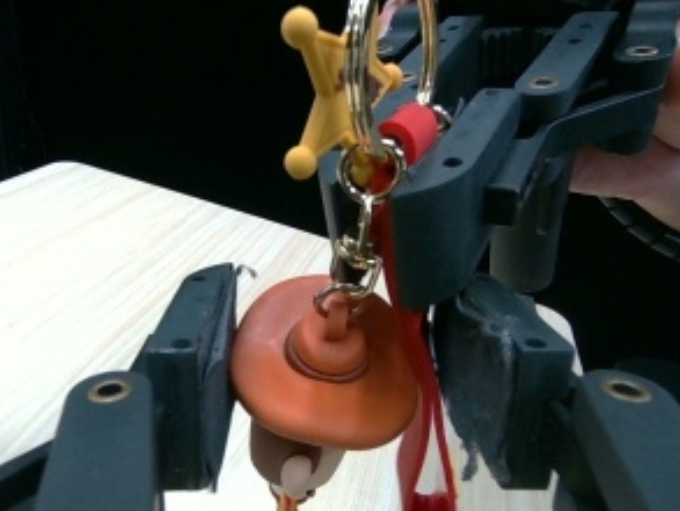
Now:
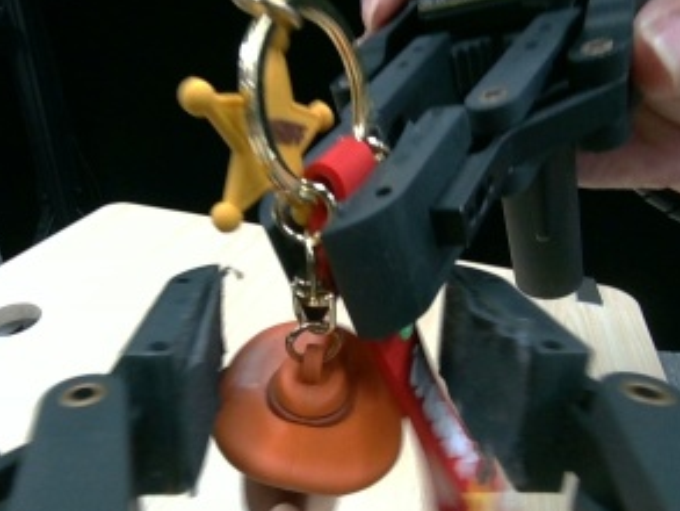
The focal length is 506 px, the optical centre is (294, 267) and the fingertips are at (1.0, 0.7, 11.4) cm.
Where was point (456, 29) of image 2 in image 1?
[489, 14]
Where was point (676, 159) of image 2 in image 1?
[653, 174]
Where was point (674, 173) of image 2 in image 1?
[647, 187]
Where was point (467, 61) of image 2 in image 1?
[496, 49]
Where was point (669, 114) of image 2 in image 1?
[658, 130]
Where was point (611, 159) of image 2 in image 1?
[597, 166]
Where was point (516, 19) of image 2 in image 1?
[547, 14]
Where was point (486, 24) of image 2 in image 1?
[516, 15]
